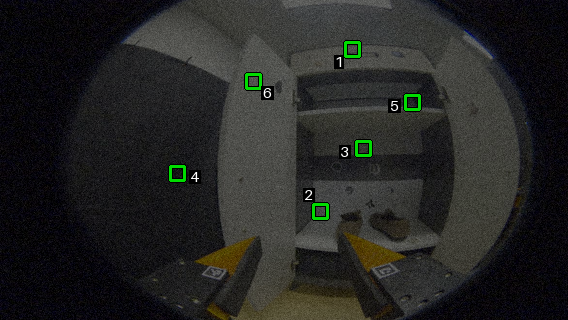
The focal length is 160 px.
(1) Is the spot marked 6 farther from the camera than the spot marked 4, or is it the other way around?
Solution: The spot marked 4
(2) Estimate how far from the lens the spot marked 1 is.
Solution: 368 millimetres
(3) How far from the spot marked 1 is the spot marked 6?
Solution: 403 millimetres
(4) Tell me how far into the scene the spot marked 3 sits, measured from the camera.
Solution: 600 millimetres
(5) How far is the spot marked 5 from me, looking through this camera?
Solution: 485 millimetres
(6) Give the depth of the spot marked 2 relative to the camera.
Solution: 662 millimetres
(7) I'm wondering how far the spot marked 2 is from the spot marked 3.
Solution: 377 millimetres
